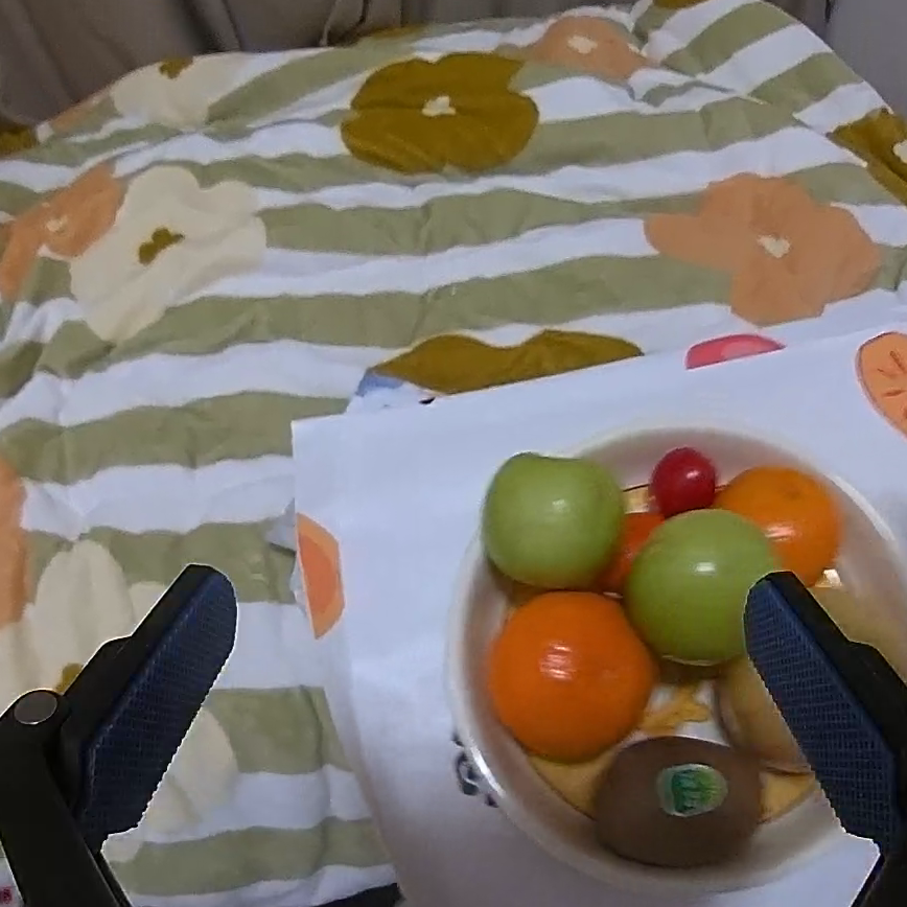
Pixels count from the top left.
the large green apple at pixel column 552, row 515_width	4.8 centimeters.
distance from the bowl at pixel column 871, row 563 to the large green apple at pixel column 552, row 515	15.3 centimeters.
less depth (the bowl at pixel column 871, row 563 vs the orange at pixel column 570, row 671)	The orange.
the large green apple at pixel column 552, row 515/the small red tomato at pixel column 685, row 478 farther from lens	The small red tomato.
